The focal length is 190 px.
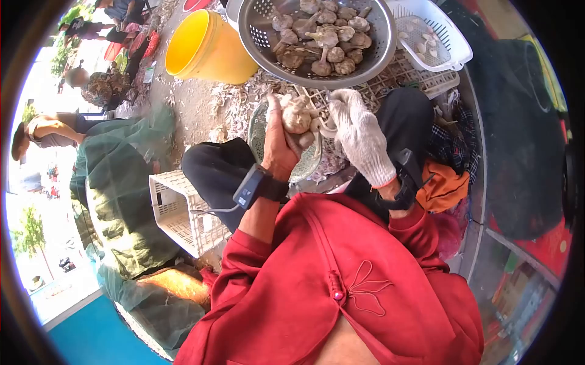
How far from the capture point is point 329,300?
18.9 cm

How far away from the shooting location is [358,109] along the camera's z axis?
23.3cm

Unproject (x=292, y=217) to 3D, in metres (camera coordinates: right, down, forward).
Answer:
(0.000, 0.060, 0.354)

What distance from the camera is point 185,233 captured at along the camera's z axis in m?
0.99

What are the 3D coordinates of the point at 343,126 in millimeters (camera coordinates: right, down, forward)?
(69, -81, 240)

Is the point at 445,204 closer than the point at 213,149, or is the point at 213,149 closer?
the point at 213,149

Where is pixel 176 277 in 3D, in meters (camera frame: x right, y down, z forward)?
(-0.969, 0.758, 1.201)

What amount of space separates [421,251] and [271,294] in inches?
9.71

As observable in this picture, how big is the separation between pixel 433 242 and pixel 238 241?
345 millimetres

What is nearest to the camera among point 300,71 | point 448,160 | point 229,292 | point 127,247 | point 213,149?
point 229,292

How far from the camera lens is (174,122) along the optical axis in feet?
3.90

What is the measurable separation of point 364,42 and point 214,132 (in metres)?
0.85

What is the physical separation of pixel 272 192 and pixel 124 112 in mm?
2608

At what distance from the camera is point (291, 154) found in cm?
31.5

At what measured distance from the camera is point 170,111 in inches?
43.31

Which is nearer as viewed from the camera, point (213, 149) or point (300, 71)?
point (300, 71)

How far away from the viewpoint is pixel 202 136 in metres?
1.06

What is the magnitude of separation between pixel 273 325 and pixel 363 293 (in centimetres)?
10.8

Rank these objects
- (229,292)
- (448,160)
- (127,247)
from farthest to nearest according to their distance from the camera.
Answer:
1. (127,247)
2. (448,160)
3. (229,292)

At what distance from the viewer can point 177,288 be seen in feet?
3.57

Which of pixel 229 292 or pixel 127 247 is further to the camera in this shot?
pixel 127 247

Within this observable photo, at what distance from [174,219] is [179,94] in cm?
94.0

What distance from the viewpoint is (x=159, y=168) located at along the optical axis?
1.41m
